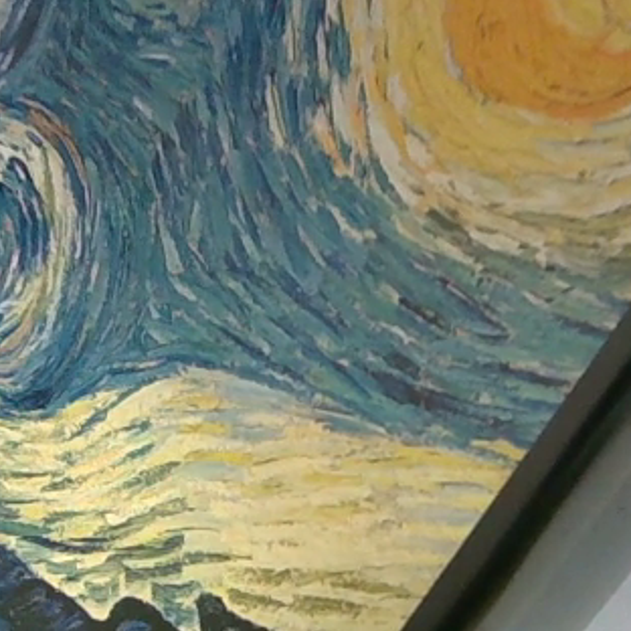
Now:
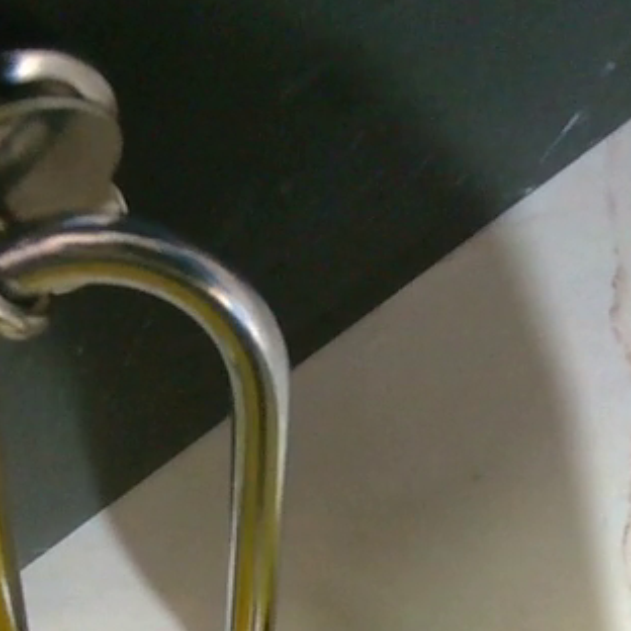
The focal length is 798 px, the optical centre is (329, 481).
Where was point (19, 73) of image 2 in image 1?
out of view
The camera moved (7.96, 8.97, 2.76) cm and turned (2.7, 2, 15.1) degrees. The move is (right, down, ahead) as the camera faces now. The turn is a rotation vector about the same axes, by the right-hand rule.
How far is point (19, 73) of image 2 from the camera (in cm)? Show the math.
Same point in image 1: out of view, so can't triangulate
Depth by eye ≈ 4.8 cm
